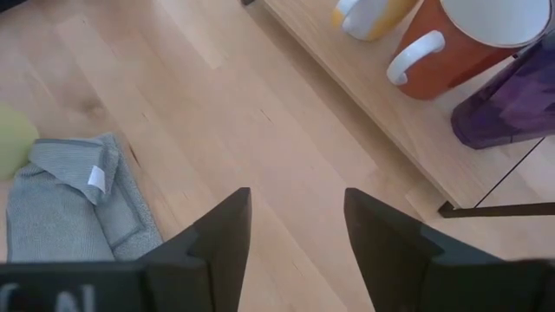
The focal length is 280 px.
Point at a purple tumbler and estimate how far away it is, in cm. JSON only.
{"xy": [506, 116], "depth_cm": 26.2}
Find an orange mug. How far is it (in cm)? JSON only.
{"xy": [465, 34], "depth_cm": 22.0}
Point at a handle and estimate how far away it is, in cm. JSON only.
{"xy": [428, 44], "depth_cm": 23.4}
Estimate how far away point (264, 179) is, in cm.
35.0
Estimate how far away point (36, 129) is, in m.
0.354
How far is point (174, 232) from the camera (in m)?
0.330
